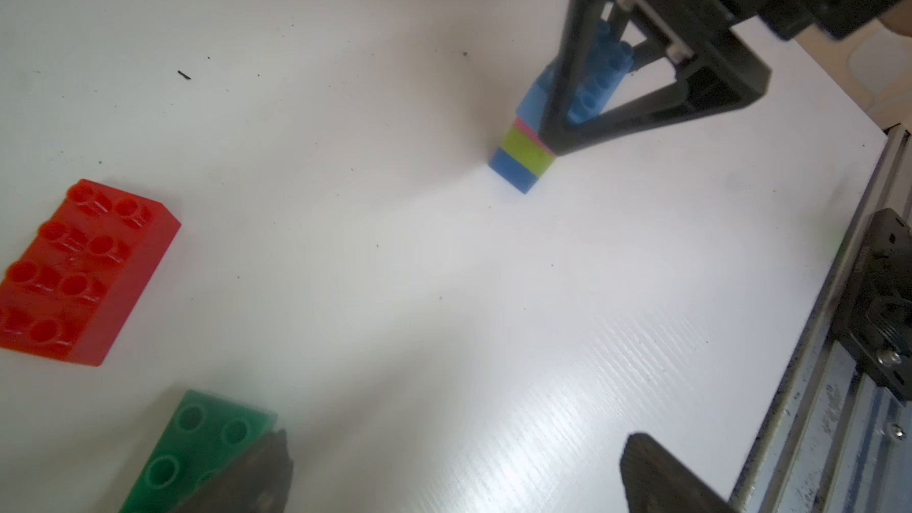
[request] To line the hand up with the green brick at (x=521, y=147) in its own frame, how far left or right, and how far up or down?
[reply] right: 3.9 cm and up: 5.0 cm
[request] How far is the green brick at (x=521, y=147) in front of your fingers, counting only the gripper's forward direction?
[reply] 14.6 cm
